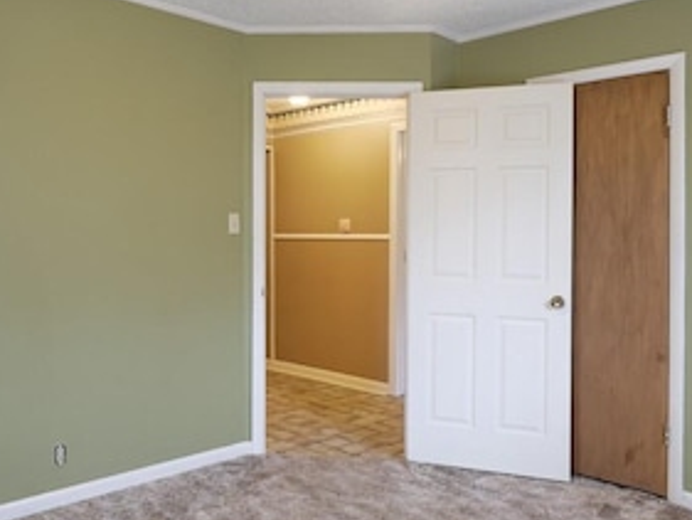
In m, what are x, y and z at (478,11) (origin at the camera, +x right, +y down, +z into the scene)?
(0.68, -1.34, 3.83)

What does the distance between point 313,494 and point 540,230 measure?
71.0 inches

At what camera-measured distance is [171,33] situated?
3.54 meters

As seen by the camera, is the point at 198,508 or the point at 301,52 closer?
the point at 198,508

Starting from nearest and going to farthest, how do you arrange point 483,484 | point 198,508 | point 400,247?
point 198,508 → point 483,484 → point 400,247

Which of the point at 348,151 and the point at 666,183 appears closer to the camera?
the point at 666,183

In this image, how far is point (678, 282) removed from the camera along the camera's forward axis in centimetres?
357

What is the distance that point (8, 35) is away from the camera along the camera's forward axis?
2.84 m

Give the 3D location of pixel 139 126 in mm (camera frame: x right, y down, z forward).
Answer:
(-1075, -684, 3390)

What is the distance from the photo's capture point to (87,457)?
126 inches

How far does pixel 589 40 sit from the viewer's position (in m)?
3.83

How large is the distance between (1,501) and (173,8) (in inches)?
101

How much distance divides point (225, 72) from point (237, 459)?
2.20 metres

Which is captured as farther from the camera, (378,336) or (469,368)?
(378,336)

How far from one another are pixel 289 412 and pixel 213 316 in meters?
1.50

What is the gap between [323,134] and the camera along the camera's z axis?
242 inches

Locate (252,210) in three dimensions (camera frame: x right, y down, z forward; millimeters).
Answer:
(-571, -291, 3971)

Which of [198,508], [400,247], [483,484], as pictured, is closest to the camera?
[198,508]

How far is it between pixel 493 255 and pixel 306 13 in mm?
1655

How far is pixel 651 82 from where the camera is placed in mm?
3664

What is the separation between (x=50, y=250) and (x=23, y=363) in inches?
20.8

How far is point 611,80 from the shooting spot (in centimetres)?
379

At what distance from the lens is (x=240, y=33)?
3887mm
